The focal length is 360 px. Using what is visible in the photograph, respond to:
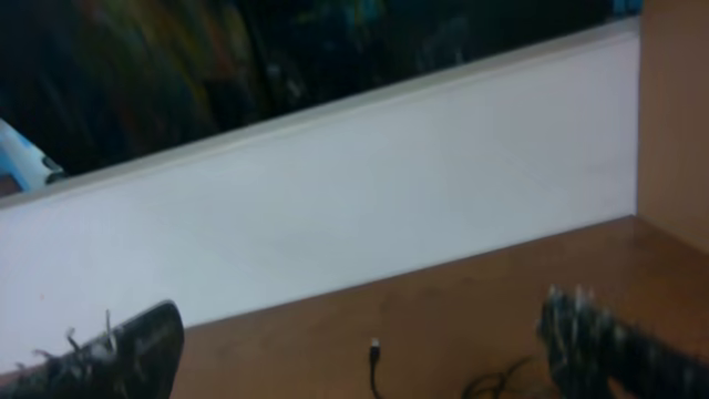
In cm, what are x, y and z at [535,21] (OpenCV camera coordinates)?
(42.3, -40.4, 81.7)

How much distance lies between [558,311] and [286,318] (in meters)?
0.70

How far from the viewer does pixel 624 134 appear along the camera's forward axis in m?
0.68

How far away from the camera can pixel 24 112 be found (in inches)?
32.34

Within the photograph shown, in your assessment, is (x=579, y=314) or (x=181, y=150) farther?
(x=181, y=150)

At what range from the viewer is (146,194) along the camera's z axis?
2.204 ft

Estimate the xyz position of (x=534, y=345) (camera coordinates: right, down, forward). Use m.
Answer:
(0.274, 0.220, 0.534)

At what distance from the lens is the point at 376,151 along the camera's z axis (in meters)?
0.67

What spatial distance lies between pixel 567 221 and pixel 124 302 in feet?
3.10

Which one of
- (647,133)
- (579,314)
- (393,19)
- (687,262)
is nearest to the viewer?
(579,314)

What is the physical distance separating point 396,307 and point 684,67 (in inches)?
23.78

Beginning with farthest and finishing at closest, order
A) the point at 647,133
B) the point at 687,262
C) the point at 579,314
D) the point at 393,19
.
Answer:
1. the point at 393,19
2. the point at 647,133
3. the point at 687,262
4. the point at 579,314

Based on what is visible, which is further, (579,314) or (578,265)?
(578,265)

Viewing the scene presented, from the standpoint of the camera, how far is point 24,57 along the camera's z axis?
0.79 metres

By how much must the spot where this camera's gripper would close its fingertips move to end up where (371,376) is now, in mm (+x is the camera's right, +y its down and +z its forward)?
(32, 242, 460)

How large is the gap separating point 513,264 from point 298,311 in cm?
44.2

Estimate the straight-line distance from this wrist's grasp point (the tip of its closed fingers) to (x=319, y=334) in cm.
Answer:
61.1

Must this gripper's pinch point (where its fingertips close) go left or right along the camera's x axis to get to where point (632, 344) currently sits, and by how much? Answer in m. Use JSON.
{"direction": "right", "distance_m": 0.051}

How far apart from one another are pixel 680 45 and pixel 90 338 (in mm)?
1233

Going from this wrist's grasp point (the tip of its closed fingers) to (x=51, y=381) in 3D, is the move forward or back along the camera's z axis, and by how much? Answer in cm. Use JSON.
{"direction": "back", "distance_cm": 3.7}

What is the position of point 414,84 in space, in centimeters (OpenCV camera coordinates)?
(11.3, -20.2, 64.1)

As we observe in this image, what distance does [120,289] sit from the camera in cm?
74.5

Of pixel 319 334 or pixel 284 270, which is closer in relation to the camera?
pixel 319 334

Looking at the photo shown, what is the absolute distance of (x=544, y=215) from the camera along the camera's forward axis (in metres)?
0.73

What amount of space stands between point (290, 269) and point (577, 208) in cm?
60.2

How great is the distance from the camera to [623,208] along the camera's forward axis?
2.413 feet

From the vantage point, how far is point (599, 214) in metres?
0.74
